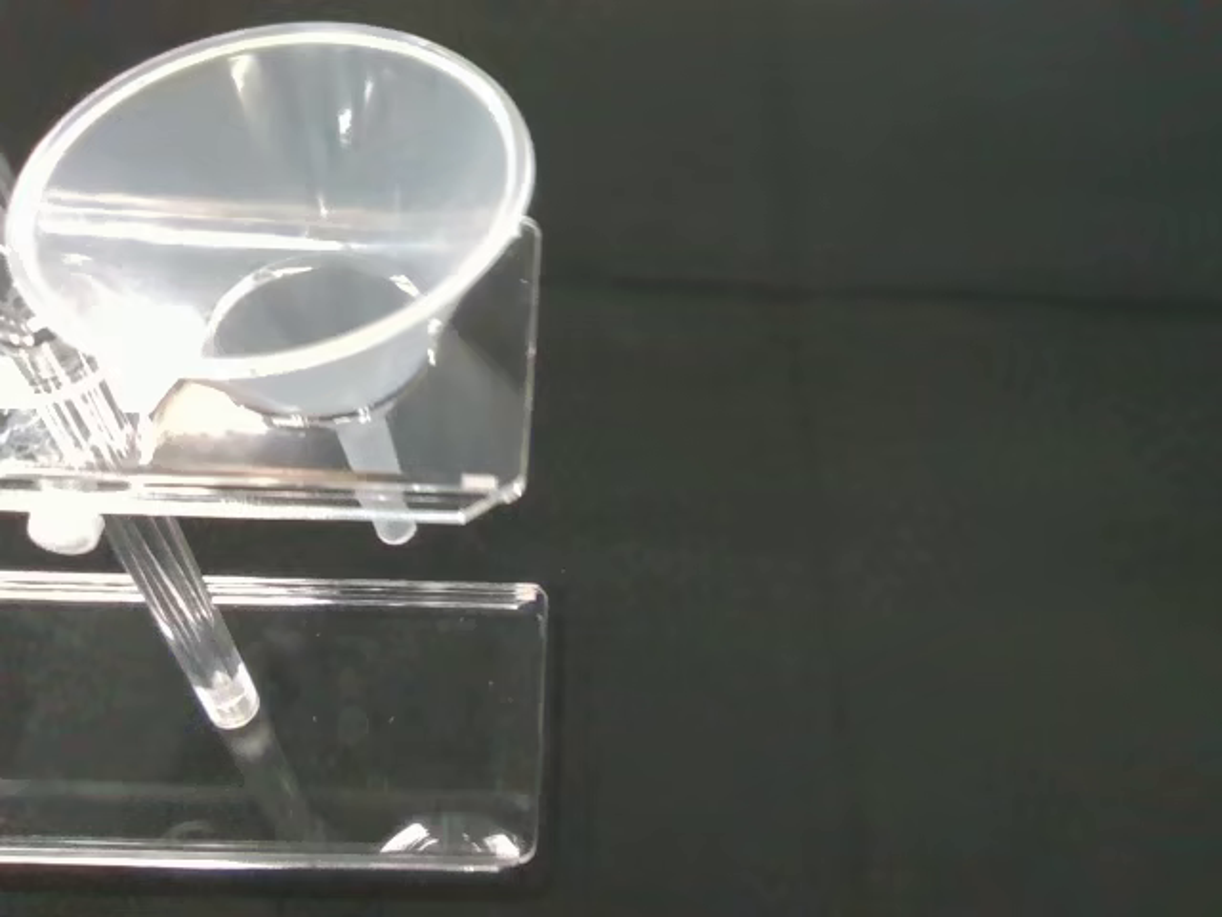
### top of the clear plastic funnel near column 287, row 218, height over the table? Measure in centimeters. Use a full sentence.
Measured up from the table, the highest point of the clear plastic funnel near column 287, row 218 is at 22.6 centimeters.

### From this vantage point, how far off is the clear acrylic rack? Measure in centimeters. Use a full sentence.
From where the picture was taken, the clear acrylic rack is about 23.4 centimeters away.

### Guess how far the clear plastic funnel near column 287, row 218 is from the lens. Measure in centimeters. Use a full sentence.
The distance from the camera to the clear plastic funnel near column 287, row 218 comes out to 23.8 centimeters.

